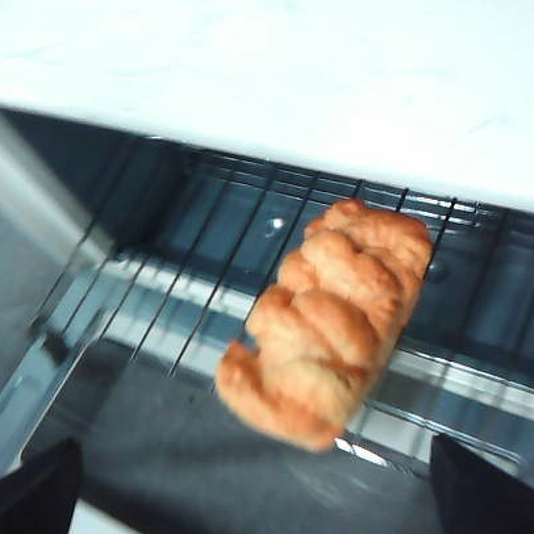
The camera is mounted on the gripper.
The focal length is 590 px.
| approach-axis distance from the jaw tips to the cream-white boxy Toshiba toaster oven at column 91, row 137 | 23.7 cm |
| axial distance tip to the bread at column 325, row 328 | 9.2 cm |
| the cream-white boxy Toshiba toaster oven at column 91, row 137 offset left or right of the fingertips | left by 9.1 cm |
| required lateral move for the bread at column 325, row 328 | right |
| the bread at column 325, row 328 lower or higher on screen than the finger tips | higher |
